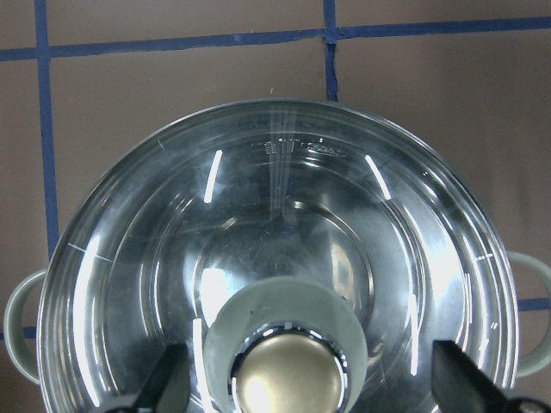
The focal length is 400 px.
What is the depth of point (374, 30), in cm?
33.6
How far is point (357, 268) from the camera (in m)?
0.30
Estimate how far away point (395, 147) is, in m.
0.21
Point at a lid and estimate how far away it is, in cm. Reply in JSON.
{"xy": [245, 193], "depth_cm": 27.8}
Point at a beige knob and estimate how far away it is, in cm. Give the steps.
Pixel: (289, 374)
Endpoints: (237, 372), (341, 372)
Span in pixels = 341 - 237 = 104 px
True span ≈ 3.8 cm
Depth = focal length * true span / span in pixels = 400 * 3.8 / 104 = 14.6 cm
